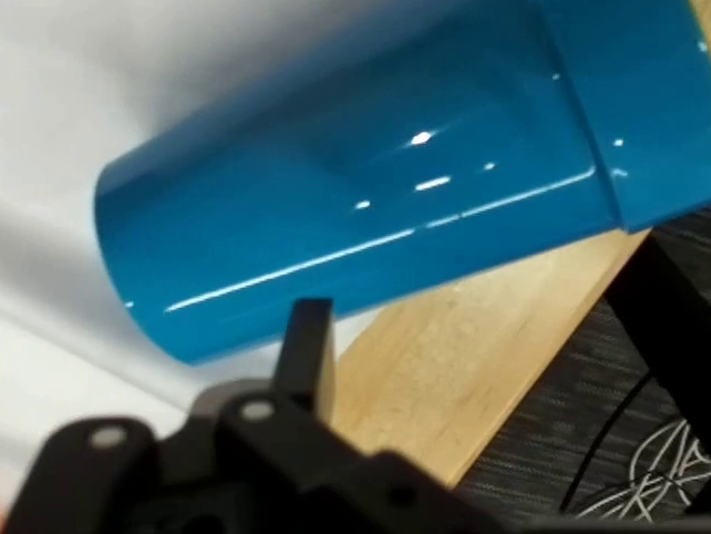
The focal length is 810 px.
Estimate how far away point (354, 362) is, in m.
0.302
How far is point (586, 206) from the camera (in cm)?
19.1
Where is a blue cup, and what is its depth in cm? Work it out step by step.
Pixel: (502, 125)
Edges: (107, 266), (693, 18)
Apparent size = sqrt((693 - 107)^2 + (266 - 18)^2) = 636 px
Actual size: about 15.0 cm
Distance from the camera = focal length * actual size / apparent size = 810 * 15.0 / 636 = 19.1 cm
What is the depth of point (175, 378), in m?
0.295
